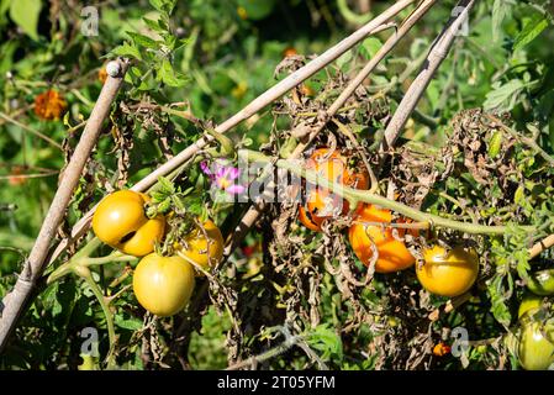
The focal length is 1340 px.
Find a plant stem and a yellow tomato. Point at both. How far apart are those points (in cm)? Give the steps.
Plant stem: at (390, 203), depth ≈ 118.2 cm
Yellow tomato: at (127, 224), depth ≈ 115.1 cm
Difference in the image plane ≈ 23.0 cm
Depth difference = 118.2 − 115.1 = 3.1 cm
Distance = √(difference in the image plane² + depth difference²) = √(23.0² + 3.1²) = 23.2 cm
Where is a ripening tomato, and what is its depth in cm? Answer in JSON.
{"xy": [323, 195], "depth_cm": 121.6}
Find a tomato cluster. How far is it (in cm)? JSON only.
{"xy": [381, 231], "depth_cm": 121.3}
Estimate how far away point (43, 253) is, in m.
1.22
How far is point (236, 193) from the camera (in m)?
1.31
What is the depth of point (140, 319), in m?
1.28
